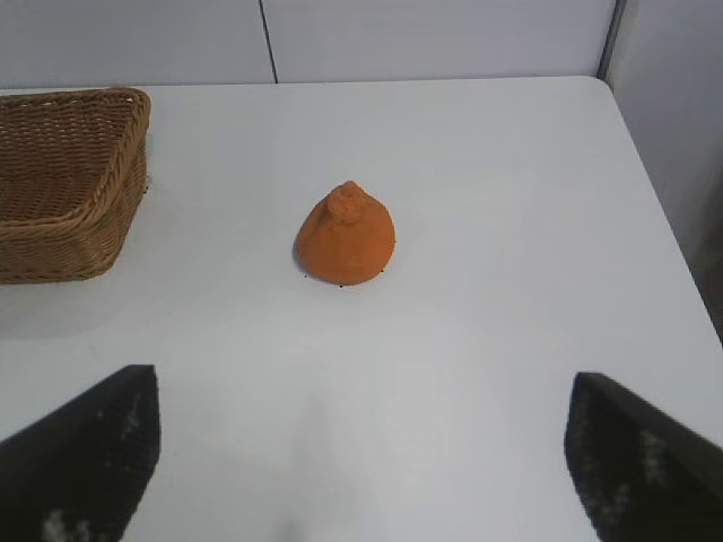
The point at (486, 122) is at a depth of 65.1 centimeters.
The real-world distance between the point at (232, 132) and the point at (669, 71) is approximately 49.6 centimeters.
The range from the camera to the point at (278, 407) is 39.6 centimeters.
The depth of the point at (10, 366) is 42.5 centimeters.
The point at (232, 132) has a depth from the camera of 64.6 centimeters.
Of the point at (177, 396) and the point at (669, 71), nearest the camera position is the point at (177, 396).
